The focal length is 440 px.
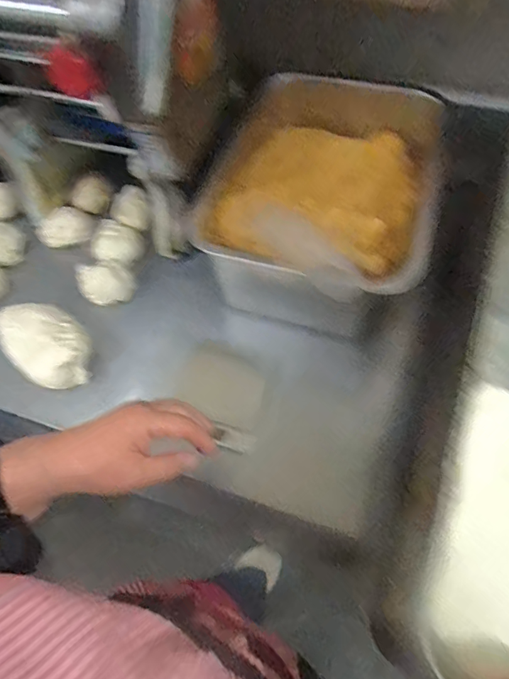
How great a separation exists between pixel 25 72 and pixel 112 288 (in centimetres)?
26.9

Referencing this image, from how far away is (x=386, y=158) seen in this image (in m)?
0.670

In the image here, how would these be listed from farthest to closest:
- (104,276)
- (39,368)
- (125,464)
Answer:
(104,276)
(39,368)
(125,464)

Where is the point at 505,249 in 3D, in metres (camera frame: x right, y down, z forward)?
(0.240, -0.086, 0.425)

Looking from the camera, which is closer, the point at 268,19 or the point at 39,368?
the point at 39,368

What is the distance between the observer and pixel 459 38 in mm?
685

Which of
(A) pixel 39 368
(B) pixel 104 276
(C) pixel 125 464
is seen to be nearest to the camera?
(C) pixel 125 464

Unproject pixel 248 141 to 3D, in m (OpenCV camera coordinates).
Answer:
(-0.008, -0.282, 0.631)

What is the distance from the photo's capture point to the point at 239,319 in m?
0.635

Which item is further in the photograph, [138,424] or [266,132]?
[266,132]

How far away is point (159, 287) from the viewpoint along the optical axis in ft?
2.125

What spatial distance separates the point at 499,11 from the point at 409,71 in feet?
0.453

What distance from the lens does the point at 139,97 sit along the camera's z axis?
43.5 cm

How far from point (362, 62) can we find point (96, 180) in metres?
0.467

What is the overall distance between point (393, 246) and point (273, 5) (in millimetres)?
400

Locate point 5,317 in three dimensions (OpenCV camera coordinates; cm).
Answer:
(-32.8, -2.9, 58.7)

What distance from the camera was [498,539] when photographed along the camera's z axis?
0.342 m

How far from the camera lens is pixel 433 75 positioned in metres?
0.725

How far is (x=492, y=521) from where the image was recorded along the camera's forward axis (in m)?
0.348

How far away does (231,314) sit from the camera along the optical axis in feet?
2.084

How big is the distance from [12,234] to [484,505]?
2.290ft

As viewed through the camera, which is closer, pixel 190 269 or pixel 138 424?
pixel 138 424

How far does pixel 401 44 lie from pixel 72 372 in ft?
2.278
